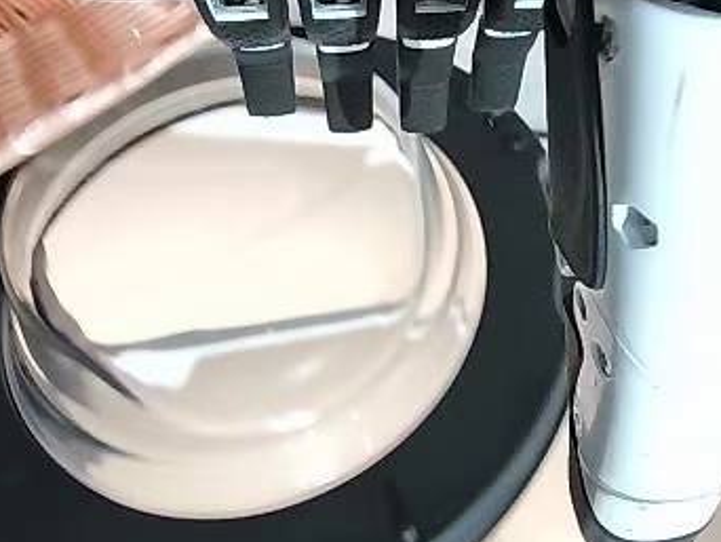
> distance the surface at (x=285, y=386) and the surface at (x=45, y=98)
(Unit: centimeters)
19.8 centimetres
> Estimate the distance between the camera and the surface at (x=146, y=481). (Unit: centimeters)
32.5 centimetres
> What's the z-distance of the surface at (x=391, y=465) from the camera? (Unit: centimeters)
31.6 centimetres
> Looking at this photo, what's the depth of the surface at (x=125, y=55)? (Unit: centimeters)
35.5 centimetres
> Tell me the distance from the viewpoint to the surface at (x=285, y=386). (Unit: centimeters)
33.7 centimetres
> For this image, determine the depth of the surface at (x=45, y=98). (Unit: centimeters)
35.8 centimetres
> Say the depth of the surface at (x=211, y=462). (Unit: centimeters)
32.2 centimetres
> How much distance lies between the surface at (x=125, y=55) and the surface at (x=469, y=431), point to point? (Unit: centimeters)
25.7 centimetres
